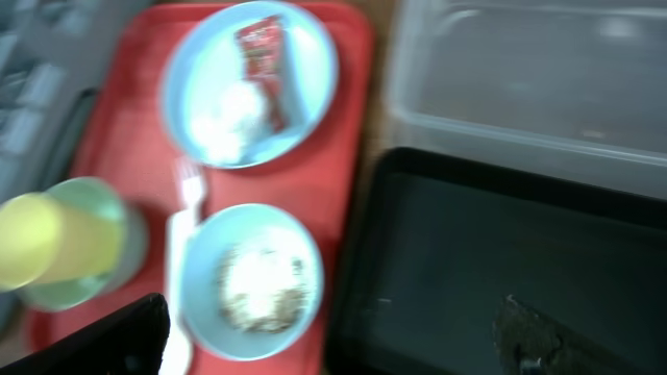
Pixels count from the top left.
the pale blue plate at (x=204, y=68) range from camera: 37 centimetres
estimated depth of the dull-yellow cup: 26 centimetres
wrist image vertical delta from the gripper axis to the pale blue plate at (x=204, y=68): 4 centimetres up
TCP lateral offset to the dull-yellow cup: 21 centimetres to the left
range to the red wrapper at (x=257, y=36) from gripper tips: 33 centimetres
TCP lateral offset to the pale blue plate at (x=204, y=68): 14 centimetres to the left
